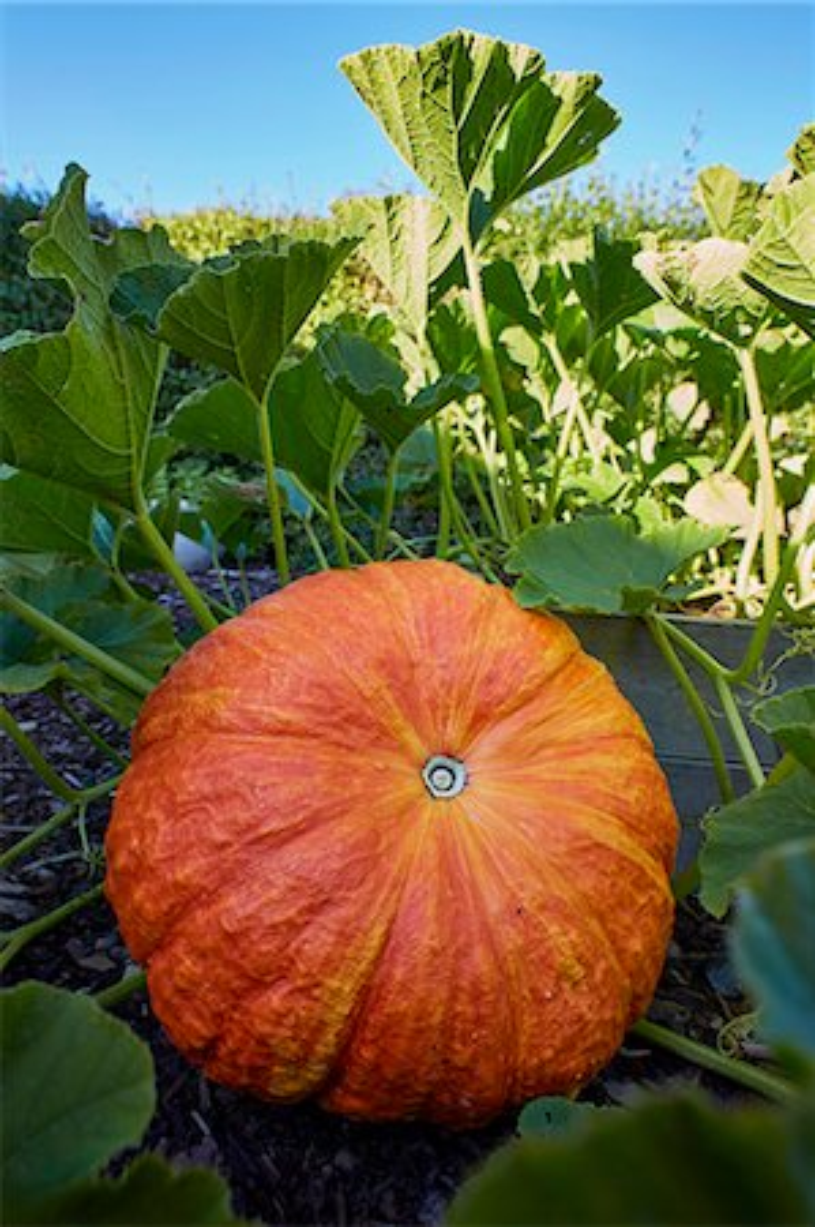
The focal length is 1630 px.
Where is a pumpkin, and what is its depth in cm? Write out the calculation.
Pixel: (396, 852)
Edges: (151, 699), (647, 999)
Apparent size = √((647 - 151)² + (999 - 699)²) = 580 px
True size ≈ 47.1 cm
Distance from the camera = focal length · true size / apparent size = 1630 · 47.1 / 580 = 132.4 cm
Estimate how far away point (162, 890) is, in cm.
132.4
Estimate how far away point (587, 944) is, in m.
1.31
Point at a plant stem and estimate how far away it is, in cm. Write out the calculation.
Pixel: (494, 380)
Edges: (464, 233), (524, 527)
Apparent size = √((524 - 464)² + (527 - 233)²) = 300 px
True size ≈ 30.9 cm
Distance from the camera = focal length · true size / apparent size = 1630 · 30.9 / 300 = 167.9 cm
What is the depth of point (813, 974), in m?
0.77
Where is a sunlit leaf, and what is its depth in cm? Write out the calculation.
Pixel: (481, 118)
Edges: (344, 72), (595, 151)
Apparent size = √((595 - 344)² + (151 - 72)²) = 263 px
True size ≈ 25.4 cm
Distance from the camera = focal length · true size / apparent size = 1630 · 25.4 / 263 = 157.4 cm
